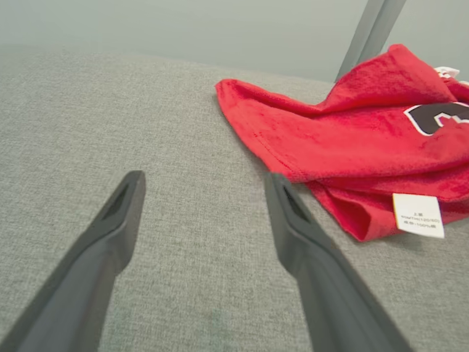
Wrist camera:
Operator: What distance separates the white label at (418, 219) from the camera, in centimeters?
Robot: 18.6
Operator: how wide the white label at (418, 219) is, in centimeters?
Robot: 2.8
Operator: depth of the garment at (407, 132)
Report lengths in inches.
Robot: 9.3
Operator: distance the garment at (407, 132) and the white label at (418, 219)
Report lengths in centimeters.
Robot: 8.3
